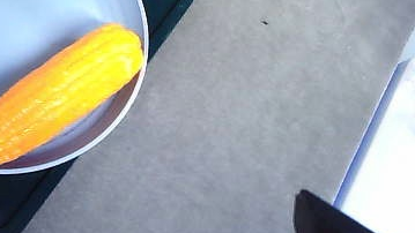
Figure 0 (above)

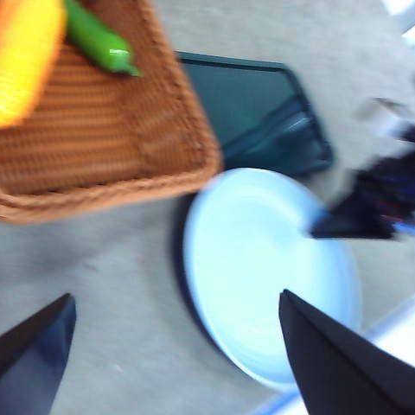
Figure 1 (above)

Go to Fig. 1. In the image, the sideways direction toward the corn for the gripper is left.
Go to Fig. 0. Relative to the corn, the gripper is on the right.
